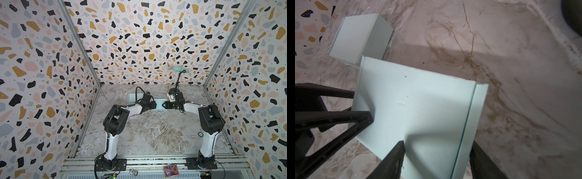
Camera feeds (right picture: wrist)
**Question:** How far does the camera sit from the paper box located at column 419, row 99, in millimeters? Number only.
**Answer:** 94

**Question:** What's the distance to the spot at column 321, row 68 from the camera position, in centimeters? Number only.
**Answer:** 36.2

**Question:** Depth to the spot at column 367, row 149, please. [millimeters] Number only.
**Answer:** 184

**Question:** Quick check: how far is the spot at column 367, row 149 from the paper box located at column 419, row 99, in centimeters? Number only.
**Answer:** 17.0

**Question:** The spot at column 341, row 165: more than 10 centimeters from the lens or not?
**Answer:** yes

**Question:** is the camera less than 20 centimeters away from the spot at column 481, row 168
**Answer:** yes

